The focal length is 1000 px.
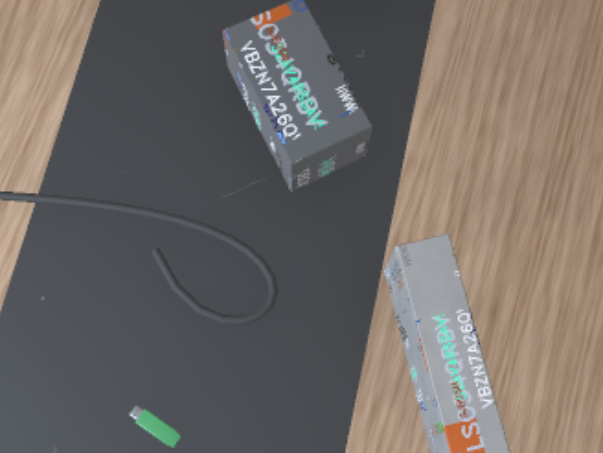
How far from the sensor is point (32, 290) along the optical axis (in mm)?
760

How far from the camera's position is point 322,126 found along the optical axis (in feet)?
2.35

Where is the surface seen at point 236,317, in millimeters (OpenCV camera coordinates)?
(-48, 66, 751)

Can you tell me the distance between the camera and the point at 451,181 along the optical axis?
0.78 m

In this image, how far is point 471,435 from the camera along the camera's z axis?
2.134ft

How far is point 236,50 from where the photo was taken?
730 mm

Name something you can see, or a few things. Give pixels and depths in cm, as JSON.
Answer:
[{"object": "box", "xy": [296, 92], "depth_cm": 72.3}, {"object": "plug", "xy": [155, 426], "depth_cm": 73.2}]

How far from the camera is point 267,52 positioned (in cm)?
73.0

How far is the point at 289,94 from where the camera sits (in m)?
0.72

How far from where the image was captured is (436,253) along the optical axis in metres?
0.68
